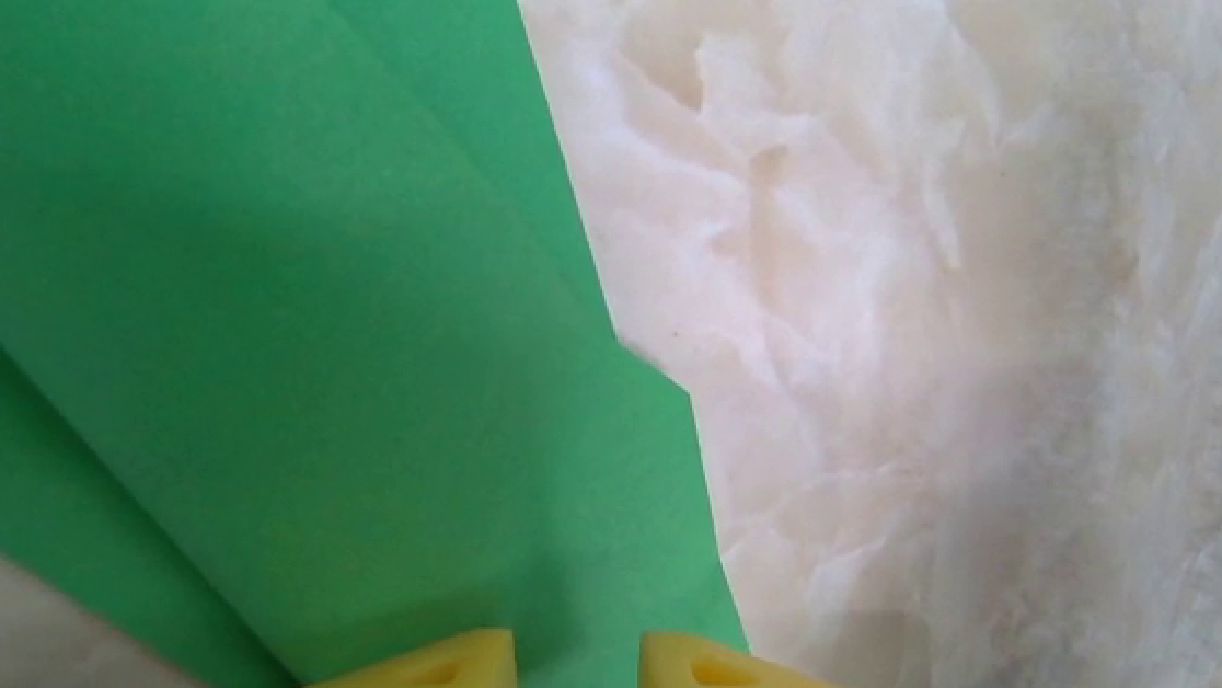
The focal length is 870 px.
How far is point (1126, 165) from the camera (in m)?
0.195
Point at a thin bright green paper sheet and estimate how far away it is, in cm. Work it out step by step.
Pixel: (285, 296)
Endpoints: (120, 484), (508, 132)
Size in pixels = √((508 - 120)² + (484 - 132)²) = 524 px
Real size ≈ 4.8 cm
Depth = focal length · real size / size in pixels = 870 · 4.8 / 524 = 8.0 cm
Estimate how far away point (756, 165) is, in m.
0.115
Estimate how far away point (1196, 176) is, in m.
0.226
